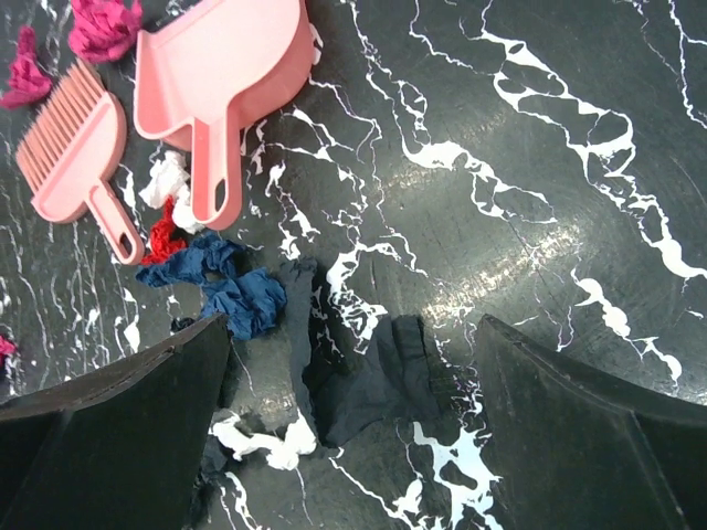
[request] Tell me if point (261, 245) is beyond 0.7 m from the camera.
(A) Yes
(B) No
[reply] (B)
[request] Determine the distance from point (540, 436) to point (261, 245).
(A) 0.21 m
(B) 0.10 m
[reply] (A)
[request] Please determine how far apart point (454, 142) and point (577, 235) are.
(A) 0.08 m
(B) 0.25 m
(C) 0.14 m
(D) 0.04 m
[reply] (A)
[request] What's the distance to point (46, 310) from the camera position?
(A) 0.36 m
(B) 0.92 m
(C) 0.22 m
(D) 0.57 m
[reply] (A)
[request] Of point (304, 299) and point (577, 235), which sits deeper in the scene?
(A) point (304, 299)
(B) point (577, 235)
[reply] (A)
